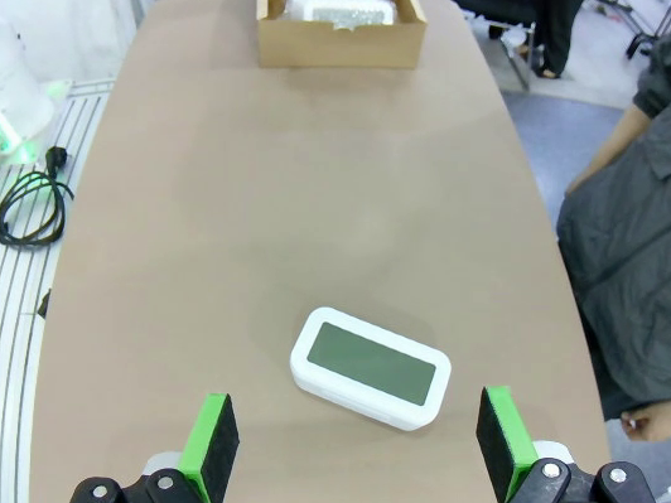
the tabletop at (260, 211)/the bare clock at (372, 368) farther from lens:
The tabletop.
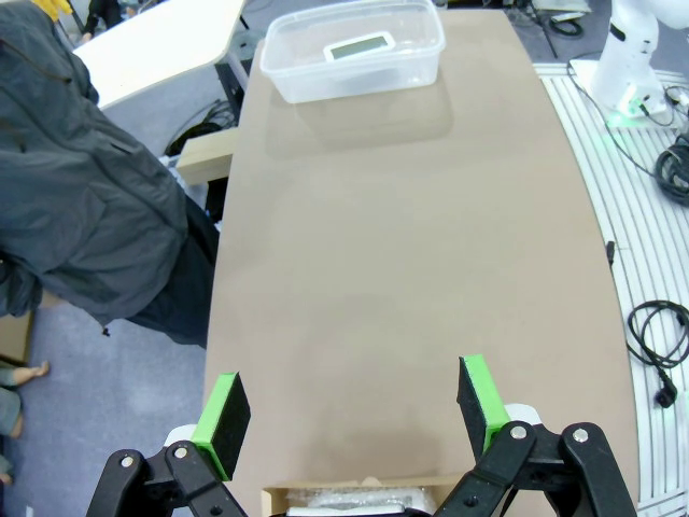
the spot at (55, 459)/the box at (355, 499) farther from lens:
The spot at (55, 459).
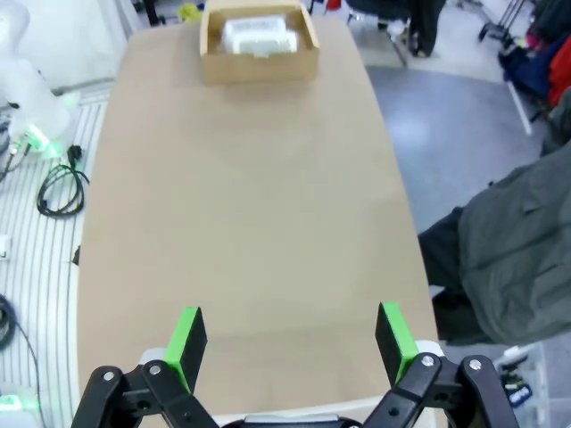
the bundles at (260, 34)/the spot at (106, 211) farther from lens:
The bundles at (260, 34).
